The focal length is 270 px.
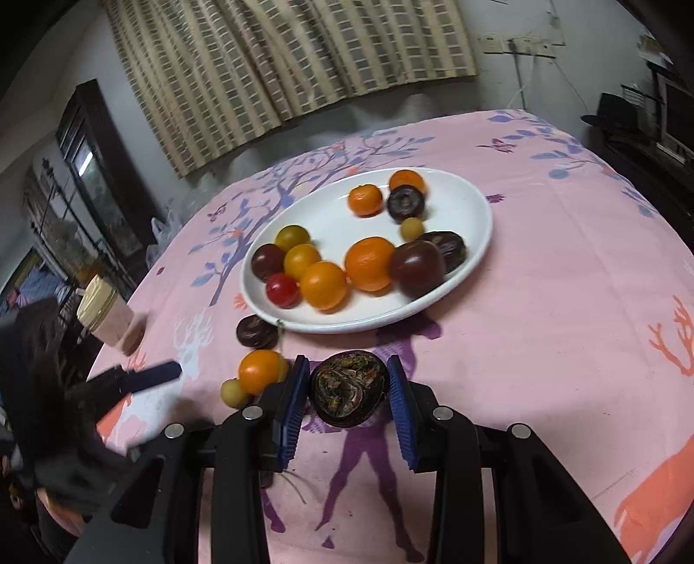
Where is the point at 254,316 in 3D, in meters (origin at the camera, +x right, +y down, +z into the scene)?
(-0.085, 0.019, 0.229)

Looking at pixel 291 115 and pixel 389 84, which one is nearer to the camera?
pixel 389 84

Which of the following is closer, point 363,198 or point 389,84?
point 363,198

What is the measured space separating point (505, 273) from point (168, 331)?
0.398m

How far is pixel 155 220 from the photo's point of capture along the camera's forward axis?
116.6 cm

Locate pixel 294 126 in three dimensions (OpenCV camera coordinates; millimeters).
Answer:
(-232, -721, 956)

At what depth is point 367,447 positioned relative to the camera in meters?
0.143

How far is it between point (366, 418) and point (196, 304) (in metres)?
0.305

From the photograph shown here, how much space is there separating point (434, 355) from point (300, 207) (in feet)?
0.861

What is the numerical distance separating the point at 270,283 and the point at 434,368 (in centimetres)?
15.4

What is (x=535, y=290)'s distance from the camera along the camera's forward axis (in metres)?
0.166

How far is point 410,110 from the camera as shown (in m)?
0.850

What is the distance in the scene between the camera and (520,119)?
394 millimetres

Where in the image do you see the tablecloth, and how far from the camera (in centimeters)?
(564,304), 14.7 centimeters

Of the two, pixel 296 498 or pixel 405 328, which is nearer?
pixel 296 498

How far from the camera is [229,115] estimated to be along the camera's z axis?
0.818m

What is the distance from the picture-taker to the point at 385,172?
32.7 centimetres

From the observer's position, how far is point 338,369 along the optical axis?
113 mm

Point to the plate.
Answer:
(473, 243)
